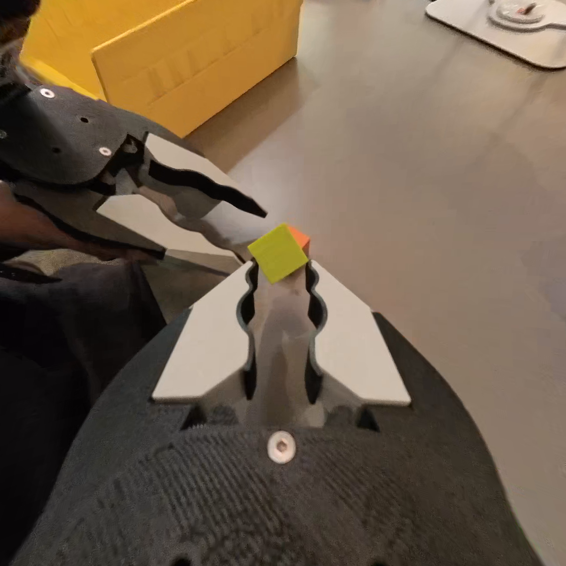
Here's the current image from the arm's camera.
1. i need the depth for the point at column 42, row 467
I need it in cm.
16.8 cm
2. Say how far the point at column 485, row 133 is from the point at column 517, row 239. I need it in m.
0.143 m
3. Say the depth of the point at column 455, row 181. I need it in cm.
24.5 cm
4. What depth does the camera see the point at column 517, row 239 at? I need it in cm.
21.5 cm
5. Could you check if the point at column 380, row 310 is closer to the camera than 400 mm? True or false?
True
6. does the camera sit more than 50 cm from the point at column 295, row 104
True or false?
False
